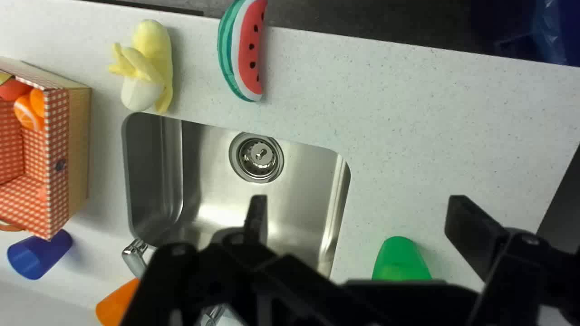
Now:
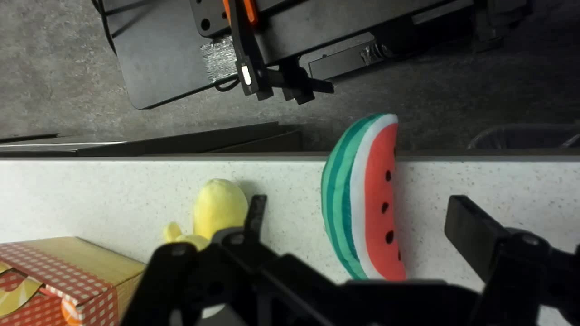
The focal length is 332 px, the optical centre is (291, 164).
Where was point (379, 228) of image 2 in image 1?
[247, 58]
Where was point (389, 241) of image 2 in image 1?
[252, 66]
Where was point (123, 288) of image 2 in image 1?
[72, 93]
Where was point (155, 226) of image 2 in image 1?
[98, 55]
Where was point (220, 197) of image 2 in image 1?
[153, 30]
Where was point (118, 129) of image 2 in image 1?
out of view
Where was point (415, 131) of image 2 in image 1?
hidden
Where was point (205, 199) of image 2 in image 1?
[142, 30]
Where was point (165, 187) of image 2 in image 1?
[107, 25]
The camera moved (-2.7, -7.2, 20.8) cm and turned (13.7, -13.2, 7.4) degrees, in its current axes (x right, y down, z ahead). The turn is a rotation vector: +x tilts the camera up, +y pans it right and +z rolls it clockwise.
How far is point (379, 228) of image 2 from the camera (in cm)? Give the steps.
Same point in image 1: (247, 58)
Lens distortion: small
Corrected for the turn = (247, 58) rotated by (-13.7, 13.2, -7.4) degrees = (317, 143)
Parallax in y = 143 - 228 = -85 px
Pixels from centre = 143 - 164 = -21 px
Depth = (focal length * move down - pixels from centre * move ahead) / parallax = (332 * (-7.2) - (-21) * 20.8) / (-85) = (-2390.4 - (-436.8)) / (-85) = -1953.6 / (-85) = 23.0 cm
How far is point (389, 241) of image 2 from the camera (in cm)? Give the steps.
Same point in image 1: (252, 66)
Lens distortion: small
Corrected for the turn = (252, 66) rotated by (-13.7, 13.2, -7.4) degrees = (322, 149)
Parallax in y = 149 - 241 = -92 px
Pixels from centre = 149 - 164 = -15 px
Depth = (focal length * move down - pixels from centre * move ahead) / parallax = (332 * (-7.2) - (-15) * 20.8) / (-92) = (-2390.4 - (-312)) / (-92) = -2078.4 / (-92) = 22.6 cm
